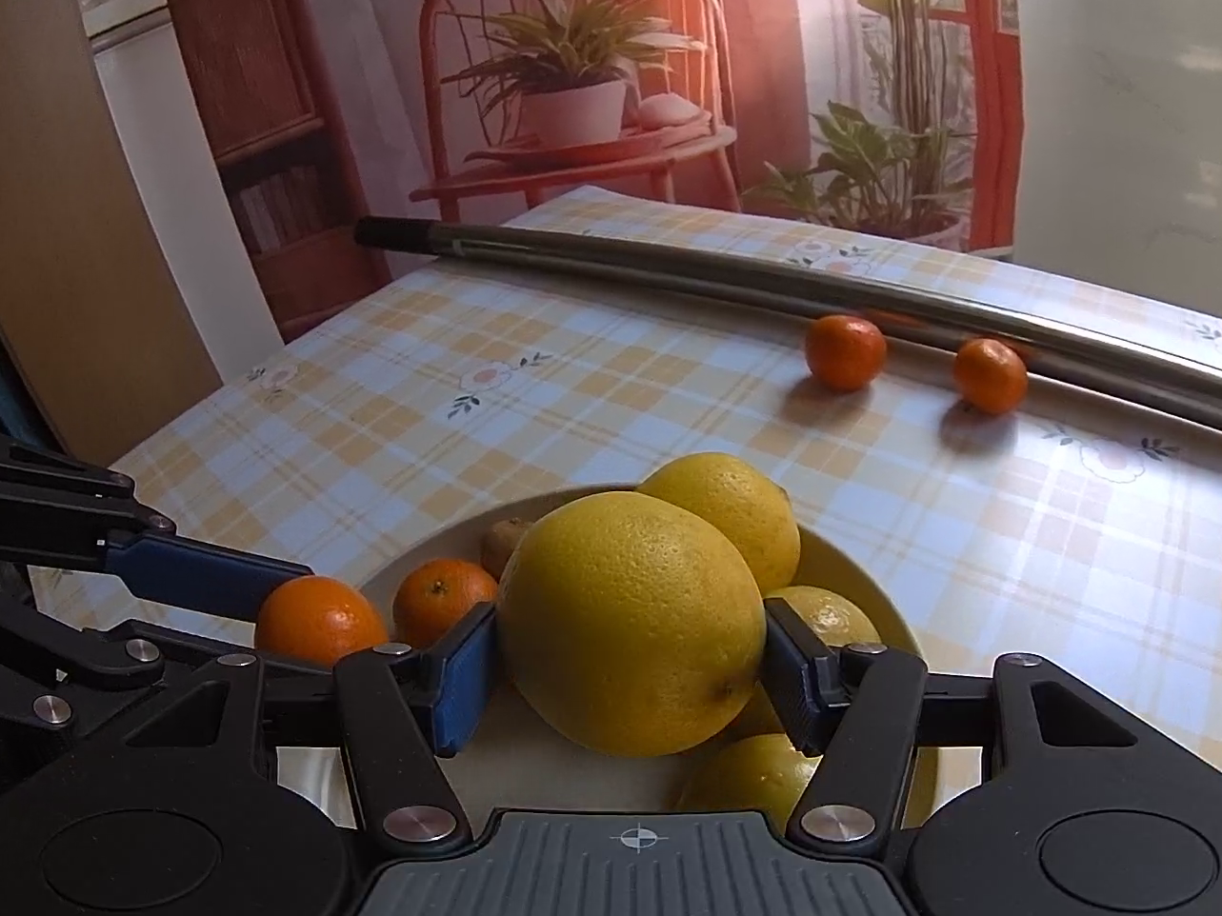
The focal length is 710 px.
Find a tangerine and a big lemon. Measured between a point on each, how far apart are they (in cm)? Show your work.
Tangerine: pixel (845, 348), depth ≈ 31.0 cm
Big lemon: pixel (845, 623), depth ≈ 17.3 cm
Offset in the image plane ≈ 9.9 cm
Depth offset = 31.0 - 17.3 = 13.7 cm
Total distance = sqrt(offset in the image plane^2 + depth offset^2) = sqrt(9.9^2 + 13.7^2) = 16.9 cm
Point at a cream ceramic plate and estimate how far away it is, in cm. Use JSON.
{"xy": [517, 765], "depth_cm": 19.6}
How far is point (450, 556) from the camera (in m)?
0.247
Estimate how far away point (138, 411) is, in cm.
100.7
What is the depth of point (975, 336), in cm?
31.4
